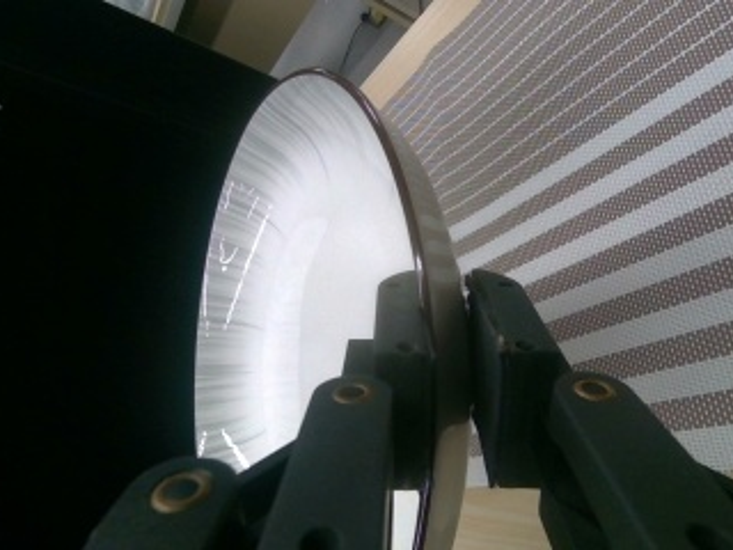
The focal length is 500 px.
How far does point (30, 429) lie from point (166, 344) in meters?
0.361

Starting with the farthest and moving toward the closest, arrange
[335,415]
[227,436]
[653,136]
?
[227,436], [653,136], [335,415]

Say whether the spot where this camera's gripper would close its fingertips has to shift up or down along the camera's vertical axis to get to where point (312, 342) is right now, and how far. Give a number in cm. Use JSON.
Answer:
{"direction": "down", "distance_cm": 2.1}

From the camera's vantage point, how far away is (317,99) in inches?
6.69

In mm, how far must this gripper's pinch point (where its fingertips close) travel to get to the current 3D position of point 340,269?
83

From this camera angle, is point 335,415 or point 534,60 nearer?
point 335,415

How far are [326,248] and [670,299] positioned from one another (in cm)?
13.8

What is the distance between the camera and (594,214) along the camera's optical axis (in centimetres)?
22.7

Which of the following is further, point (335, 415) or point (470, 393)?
point (470, 393)

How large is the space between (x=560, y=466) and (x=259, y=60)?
192.9 cm

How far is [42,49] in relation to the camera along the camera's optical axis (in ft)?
4.258

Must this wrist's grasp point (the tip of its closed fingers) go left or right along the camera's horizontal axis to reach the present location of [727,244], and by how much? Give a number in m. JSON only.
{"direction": "right", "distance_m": 0.117}

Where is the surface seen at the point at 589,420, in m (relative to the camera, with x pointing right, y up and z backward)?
(0.027, -0.018, -0.059)

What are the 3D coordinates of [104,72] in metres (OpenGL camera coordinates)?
(-0.691, 0.537, -1.358)

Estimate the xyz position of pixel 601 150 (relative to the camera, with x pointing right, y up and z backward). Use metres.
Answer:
(0.112, 0.060, -0.230)

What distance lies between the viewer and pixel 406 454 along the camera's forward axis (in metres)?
0.077

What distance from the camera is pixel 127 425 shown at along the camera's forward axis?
4.534 ft

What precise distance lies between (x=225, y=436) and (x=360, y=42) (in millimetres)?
1861

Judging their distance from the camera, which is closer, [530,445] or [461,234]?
[530,445]

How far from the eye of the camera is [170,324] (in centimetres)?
145.0

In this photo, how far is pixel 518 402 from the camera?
73 millimetres

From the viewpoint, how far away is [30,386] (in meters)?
1.289

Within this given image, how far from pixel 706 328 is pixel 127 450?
4.909ft

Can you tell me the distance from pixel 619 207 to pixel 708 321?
64 millimetres

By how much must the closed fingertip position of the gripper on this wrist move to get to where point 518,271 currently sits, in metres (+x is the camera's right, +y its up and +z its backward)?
(0.065, 0.008, -0.148)

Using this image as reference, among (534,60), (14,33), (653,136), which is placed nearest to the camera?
(653,136)

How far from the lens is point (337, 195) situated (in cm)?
18.5
